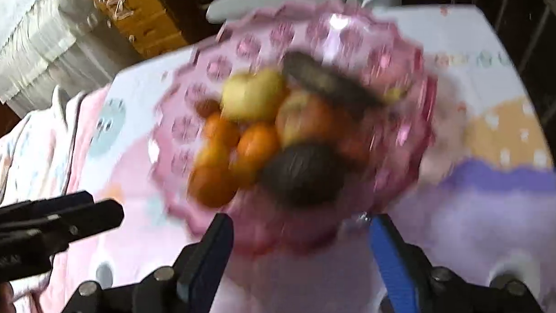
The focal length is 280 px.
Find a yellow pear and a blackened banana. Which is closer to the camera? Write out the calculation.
Yellow pear: at (252, 94), depth ≈ 25.5 cm
Blackened banana: at (329, 83), depth ≈ 21.0 cm
Depths: 21.0 < 25.5
Closer to the camera: blackened banana
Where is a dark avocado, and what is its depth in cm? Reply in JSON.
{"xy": [302, 172], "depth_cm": 19.2}
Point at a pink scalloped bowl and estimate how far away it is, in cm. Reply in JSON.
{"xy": [405, 51], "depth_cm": 23.6}
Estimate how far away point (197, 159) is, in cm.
24.2
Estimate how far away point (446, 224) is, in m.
0.219
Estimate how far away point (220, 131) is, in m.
0.260
